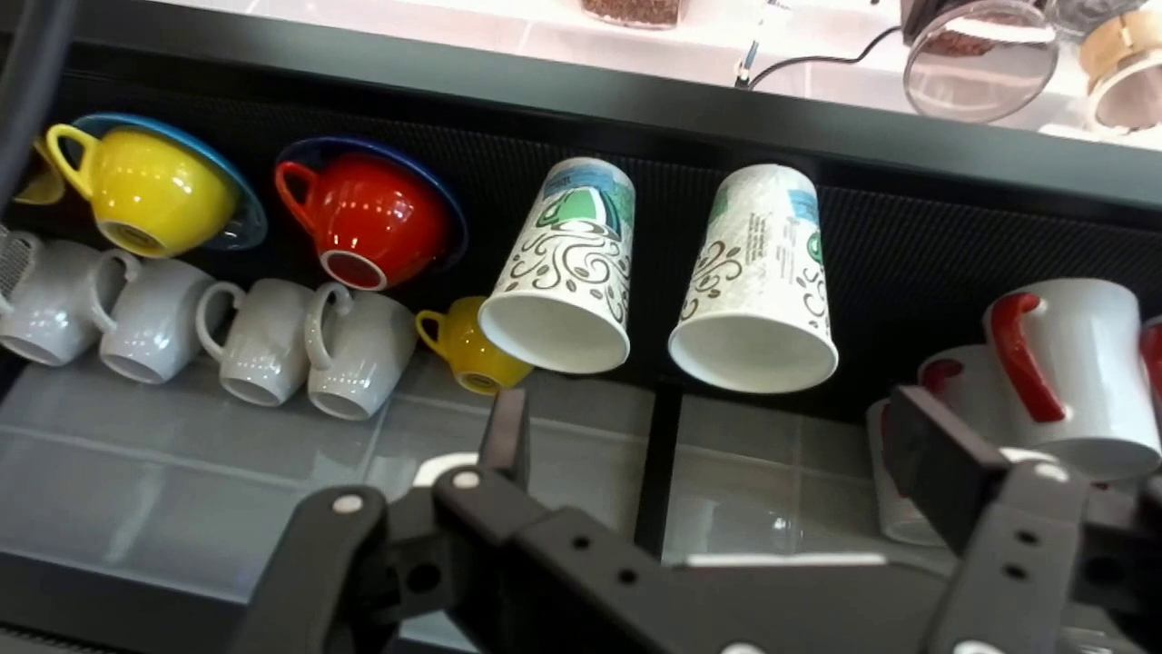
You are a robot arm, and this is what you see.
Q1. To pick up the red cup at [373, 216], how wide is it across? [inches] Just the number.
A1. 3

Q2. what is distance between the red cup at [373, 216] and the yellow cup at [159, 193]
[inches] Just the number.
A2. 6

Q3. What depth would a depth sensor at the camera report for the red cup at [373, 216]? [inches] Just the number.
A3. 17

